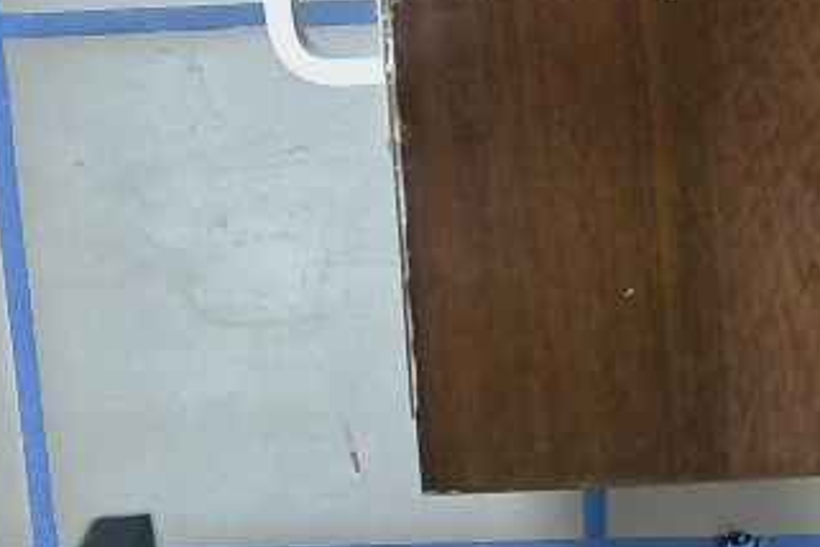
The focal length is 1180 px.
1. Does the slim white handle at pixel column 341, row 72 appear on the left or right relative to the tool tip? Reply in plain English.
To reach the slim white handle at pixel column 341, row 72, the hand has to go left.
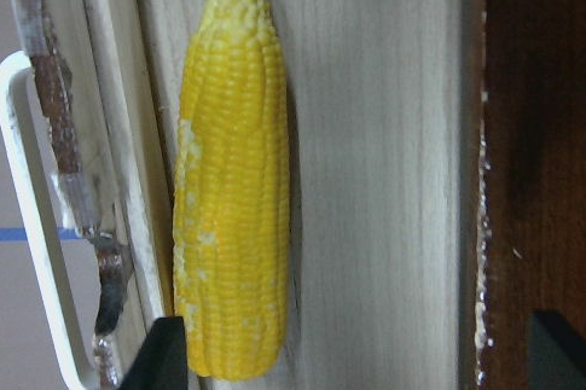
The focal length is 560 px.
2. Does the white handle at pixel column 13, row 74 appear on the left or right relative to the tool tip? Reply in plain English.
To reach the white handle at pixel column 13, row 74, the hand has to go left.
